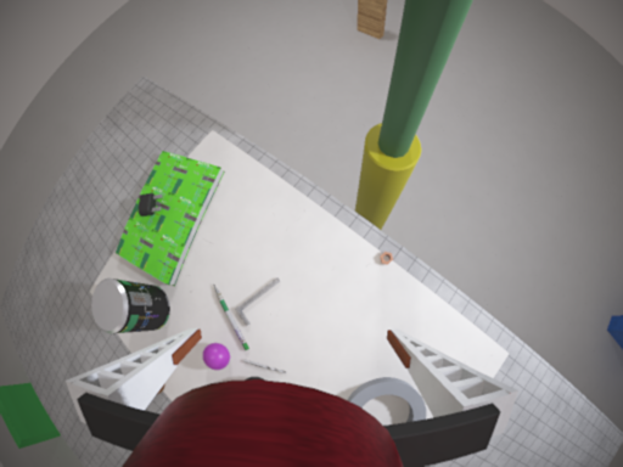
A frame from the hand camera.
range the surface at (x=403, y=314) to the nut at (x=382, y=259) (cm) ... 8.1
depth of the hex key at (x=254, y=298) (cm) ... 37.9
spatial distance the surface at (x=203, y=356) to the pen at (x=231, y=319) (cm) ... 6.8
the pen at (x=231, y=319) z distance from camera (cm) ... 37.4
lens-to-nut at (x=382, y=259) distance (cm) ... 37.3
the can at (x=129, y=307) depth value (cm) ... 29.4
the ball at (x=215, y=356) camera range (cm) ... 33.3
